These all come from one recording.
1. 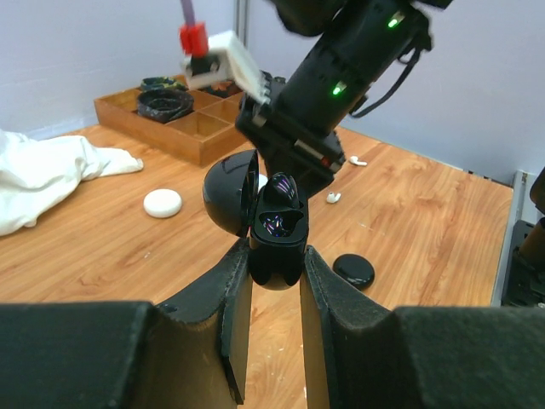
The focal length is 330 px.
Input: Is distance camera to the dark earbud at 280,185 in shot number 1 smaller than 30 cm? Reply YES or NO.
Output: YES
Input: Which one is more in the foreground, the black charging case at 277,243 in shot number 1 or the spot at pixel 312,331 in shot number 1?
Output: the spot at pixel 312,331 in shot number 1
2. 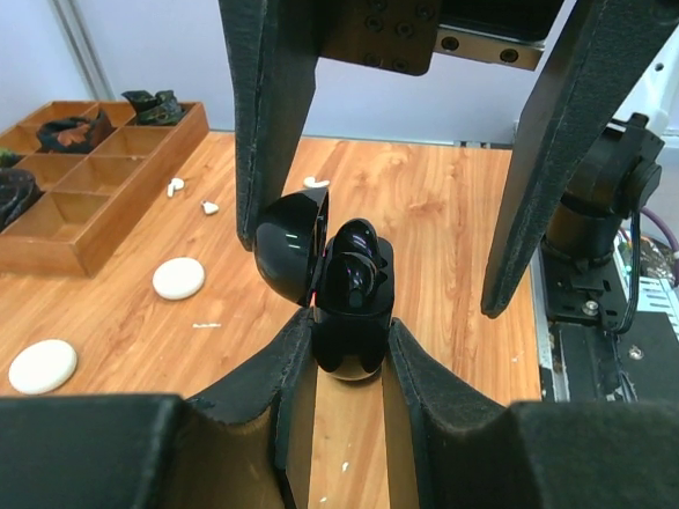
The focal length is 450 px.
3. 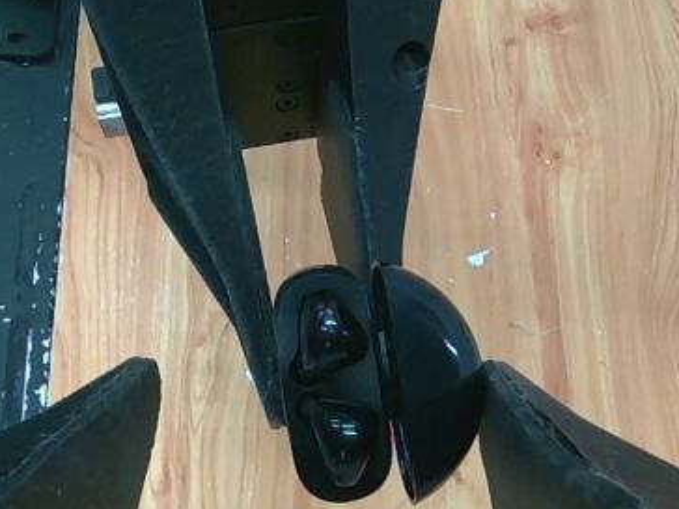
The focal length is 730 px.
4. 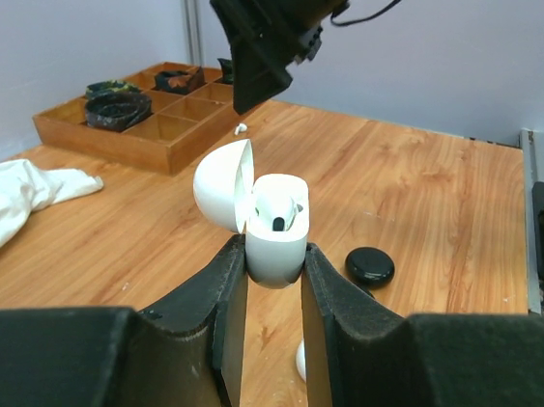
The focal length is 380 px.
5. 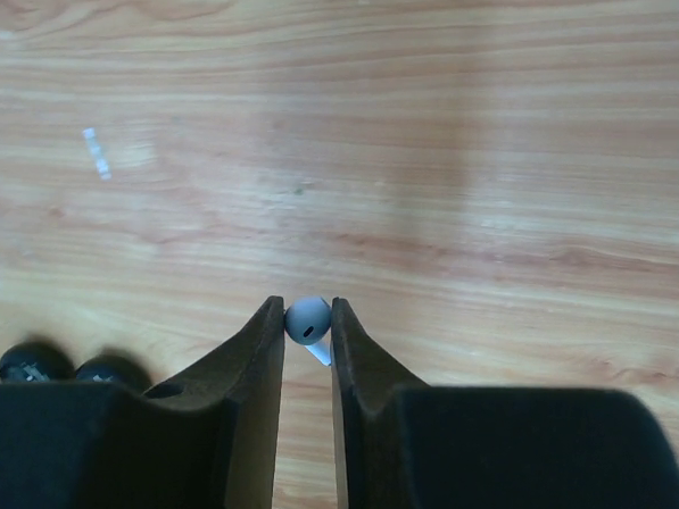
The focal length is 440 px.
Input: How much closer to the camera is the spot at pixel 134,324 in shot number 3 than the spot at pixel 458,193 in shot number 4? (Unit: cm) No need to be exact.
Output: 13 cm
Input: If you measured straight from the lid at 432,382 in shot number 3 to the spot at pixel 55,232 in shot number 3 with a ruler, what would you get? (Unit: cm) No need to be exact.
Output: roughly 30 cm
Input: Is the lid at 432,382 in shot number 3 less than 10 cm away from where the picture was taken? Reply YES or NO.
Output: NO
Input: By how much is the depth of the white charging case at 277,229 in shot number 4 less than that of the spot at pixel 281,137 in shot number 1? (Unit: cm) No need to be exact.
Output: 15 cm
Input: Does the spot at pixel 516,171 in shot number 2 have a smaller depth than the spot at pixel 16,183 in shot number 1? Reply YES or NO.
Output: YES
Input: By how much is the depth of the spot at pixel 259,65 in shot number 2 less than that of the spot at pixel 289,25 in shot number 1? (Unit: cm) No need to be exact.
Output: 13 cm
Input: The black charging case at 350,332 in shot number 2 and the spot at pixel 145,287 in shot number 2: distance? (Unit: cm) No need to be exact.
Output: roughly 41 cm
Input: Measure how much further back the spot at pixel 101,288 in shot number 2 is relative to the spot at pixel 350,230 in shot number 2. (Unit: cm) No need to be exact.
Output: roughly 34 cm
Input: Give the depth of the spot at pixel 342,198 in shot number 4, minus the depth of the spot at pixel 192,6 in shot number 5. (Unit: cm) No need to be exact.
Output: 31 cm
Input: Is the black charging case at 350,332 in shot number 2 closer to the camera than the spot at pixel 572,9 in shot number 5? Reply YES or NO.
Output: YES
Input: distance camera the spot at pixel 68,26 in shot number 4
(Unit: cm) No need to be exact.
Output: roughly 63 cm
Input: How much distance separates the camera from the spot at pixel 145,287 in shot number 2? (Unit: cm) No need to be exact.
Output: roughly 46 cm
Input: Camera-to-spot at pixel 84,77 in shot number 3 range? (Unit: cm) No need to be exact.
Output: roughly 41 cm
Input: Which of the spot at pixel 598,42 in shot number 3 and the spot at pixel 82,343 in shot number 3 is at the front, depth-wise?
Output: the spot at pixel 82,343 in shot number 3
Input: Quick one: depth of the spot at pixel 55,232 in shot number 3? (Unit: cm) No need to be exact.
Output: roughly 38 cm
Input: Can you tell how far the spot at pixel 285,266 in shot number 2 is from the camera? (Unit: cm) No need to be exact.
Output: roughly 11 cm
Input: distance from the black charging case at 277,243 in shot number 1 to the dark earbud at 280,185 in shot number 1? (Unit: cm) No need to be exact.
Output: roughly 3 cm
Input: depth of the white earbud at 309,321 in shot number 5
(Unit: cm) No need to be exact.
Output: roughly 14 cm
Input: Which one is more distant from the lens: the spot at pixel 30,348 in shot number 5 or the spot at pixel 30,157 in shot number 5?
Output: the spot at pixel 30,348 in shot number 5
